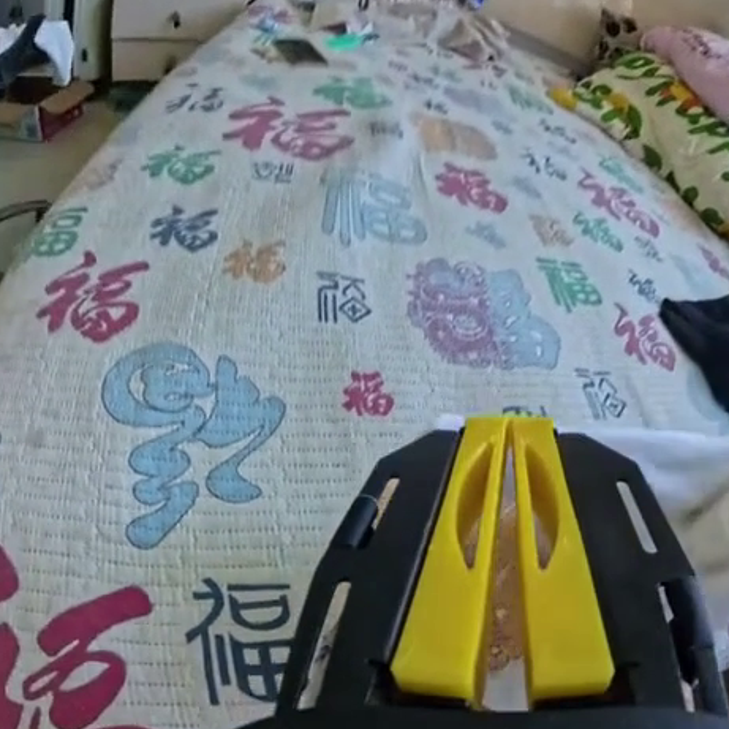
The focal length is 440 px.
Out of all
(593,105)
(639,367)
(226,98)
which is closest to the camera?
(639,367)

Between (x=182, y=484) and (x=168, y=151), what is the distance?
52.7 cm

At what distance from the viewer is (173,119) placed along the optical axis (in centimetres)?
69.9

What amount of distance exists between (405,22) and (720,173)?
3.607 ft

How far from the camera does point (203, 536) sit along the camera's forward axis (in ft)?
1.074

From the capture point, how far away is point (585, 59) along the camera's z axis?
167.6 centimetres

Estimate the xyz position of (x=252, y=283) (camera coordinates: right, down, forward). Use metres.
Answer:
(-0.123, -0.086, 0.484)

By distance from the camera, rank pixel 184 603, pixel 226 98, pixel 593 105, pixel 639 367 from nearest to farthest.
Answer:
1. pixel 184 603
2. pixel 639 367
3. pixel 226 98
4. pixel 593 105

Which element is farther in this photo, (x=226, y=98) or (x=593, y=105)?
(x=593, y=105)

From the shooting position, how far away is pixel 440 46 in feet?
4.174

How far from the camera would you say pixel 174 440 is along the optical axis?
0.368 m

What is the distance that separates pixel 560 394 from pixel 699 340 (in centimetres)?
33.7

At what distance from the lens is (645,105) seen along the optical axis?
1.201 metres

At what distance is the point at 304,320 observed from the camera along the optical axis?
47.1cm

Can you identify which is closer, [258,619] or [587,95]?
[258,619]

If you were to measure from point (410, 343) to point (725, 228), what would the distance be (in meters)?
1.207

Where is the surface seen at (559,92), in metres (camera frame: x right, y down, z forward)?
(0.580, -0.941, 1.253)

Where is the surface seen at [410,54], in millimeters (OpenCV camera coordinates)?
(71, -925, 1170)

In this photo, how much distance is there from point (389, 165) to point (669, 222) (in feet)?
2.524

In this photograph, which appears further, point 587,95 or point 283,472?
point 587,95

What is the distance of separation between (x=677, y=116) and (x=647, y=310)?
3.509 feet

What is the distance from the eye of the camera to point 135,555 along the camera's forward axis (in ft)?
1.002

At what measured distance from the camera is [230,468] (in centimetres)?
36.5
